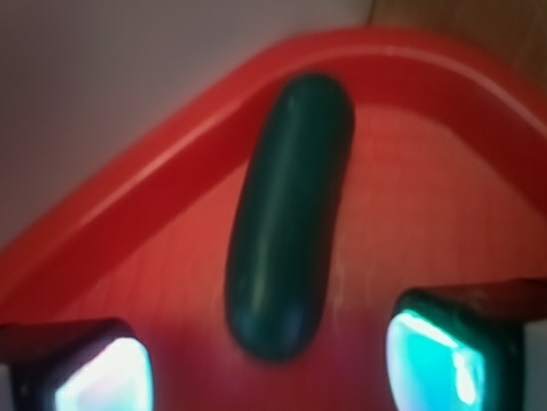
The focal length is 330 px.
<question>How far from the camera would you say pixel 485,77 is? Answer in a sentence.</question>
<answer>I'd estimate 85 millimetres.</answer>
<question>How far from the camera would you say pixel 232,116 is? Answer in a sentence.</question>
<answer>I'd estimate 91 millimetres.</answer>
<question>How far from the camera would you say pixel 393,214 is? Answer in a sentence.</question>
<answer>I'd estimate 92 millimetres.</answer>
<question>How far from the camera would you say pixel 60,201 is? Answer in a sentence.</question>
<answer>I'd estimate 87 millimetres.</answer>
